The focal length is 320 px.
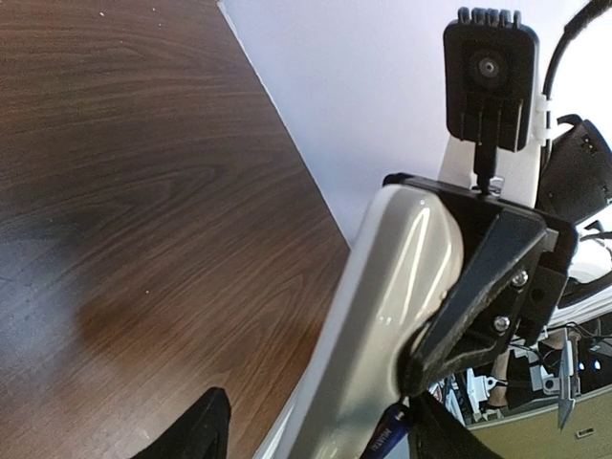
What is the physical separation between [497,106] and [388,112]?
52.8 centimetres

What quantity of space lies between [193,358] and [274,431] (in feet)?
0.427

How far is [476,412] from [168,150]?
1433 millimetres

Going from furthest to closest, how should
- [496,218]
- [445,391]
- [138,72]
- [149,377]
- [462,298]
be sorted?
[445,391], [138,72], [149,377], [496,218], [462,298]

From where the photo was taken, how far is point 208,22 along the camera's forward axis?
19.35 inches

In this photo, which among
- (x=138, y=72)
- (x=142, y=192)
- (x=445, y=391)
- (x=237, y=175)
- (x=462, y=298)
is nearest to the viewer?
(x=462, y=298)

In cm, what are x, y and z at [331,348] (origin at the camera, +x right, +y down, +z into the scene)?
(0.4, 2.5, 7.2)

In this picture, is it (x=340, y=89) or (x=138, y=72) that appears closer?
(x=138, y=72)

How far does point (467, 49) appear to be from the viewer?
93 millimetres

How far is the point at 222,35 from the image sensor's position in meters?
0.517

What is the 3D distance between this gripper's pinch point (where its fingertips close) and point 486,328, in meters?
0.074

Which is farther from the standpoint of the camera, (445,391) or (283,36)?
(445,391)

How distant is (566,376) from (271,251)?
26.50 inches

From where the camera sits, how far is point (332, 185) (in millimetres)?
672

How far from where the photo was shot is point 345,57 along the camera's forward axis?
22.52 inches

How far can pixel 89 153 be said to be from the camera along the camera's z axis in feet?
0.788

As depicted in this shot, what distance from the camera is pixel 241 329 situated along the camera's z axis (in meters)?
0.333

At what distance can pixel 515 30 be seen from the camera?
0.077m

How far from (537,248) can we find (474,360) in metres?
0.048

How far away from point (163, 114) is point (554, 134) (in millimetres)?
380

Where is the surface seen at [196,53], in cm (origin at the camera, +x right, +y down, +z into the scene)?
(-18.7, -29.6, 43.1)

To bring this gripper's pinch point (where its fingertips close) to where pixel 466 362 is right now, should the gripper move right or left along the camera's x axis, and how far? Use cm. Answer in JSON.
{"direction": "right", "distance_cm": 5.4}

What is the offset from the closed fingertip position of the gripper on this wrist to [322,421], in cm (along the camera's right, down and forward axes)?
(0.1, -0.9, -2.3)

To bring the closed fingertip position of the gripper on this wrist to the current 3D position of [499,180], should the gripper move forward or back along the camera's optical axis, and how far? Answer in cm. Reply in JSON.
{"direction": "forward", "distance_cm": 3.8}

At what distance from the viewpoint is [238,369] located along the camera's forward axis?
0.307 metres

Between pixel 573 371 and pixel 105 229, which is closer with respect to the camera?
pixel 105 229

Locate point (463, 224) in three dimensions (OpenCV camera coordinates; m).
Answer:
(0.062, -0.006, 0.123)
